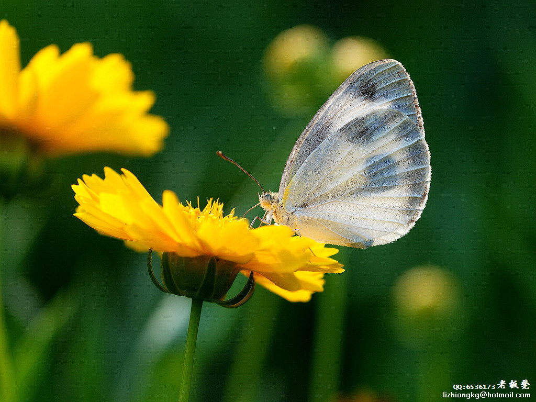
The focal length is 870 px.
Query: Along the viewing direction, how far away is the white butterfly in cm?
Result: 13.0
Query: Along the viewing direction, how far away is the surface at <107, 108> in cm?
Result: 13.3
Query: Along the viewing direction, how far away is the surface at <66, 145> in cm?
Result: 13.5
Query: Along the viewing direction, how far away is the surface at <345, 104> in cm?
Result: 12.8
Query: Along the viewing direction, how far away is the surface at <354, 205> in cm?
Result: 12.8
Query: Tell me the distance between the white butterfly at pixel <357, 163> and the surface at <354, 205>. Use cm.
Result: 0.6
